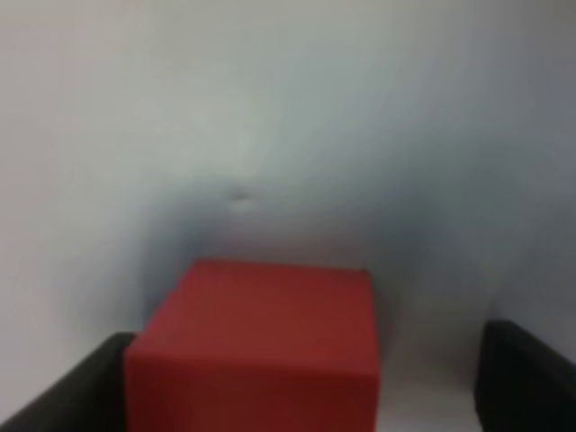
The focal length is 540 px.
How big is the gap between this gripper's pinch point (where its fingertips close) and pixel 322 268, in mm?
21

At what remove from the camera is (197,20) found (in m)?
0.102

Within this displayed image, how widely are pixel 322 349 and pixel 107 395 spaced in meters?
0.040

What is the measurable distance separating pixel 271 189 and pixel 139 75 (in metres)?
0.034

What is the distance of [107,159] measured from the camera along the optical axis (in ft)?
0.366

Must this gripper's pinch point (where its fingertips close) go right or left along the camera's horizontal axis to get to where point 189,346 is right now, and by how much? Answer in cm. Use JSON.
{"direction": "left", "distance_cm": 2.0}

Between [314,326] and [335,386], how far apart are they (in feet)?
0.041

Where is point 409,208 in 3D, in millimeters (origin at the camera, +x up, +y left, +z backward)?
(2, -25, -108)

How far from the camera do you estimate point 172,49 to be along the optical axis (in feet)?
0.342

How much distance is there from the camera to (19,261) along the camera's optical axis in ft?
0.392

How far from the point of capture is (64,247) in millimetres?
117

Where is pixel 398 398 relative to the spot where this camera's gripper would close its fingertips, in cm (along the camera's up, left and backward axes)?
(-0.9, -2.0, -0.1)

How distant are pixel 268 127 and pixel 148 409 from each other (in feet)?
0.181

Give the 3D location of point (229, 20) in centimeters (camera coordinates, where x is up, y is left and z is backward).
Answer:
(3.7, 1.1, -10.1)

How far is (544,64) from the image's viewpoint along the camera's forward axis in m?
0.100

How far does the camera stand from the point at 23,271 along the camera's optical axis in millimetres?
120

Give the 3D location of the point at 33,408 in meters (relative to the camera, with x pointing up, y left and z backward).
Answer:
(-0.030, 0.040, -0.087)

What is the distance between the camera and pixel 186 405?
0.089m

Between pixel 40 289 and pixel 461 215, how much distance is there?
91 millimetres

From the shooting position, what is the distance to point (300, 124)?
10.5 cm

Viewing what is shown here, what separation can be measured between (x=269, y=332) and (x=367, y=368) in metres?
0.018
